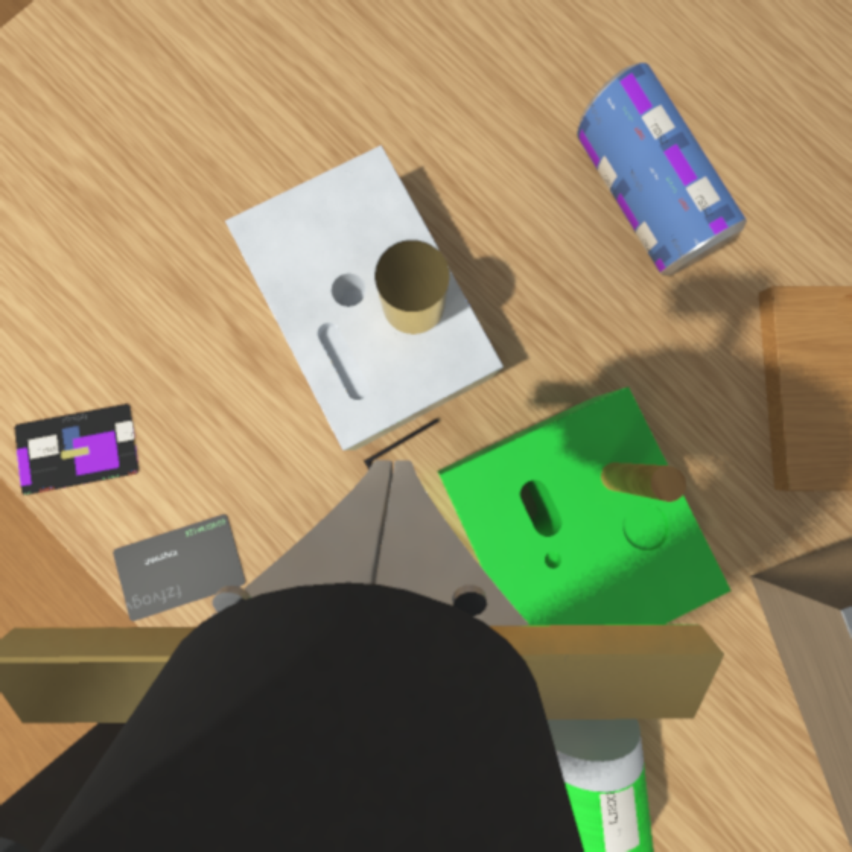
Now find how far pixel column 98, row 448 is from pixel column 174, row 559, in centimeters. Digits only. 10.1
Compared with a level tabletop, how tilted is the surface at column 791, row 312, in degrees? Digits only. 0
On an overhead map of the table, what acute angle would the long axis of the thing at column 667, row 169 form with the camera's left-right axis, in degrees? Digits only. 61
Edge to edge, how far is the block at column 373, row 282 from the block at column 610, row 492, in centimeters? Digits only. 4.2
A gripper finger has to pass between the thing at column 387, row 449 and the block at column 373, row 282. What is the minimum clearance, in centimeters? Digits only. 0.7
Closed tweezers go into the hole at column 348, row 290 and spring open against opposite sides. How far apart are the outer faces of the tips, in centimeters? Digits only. 2.3
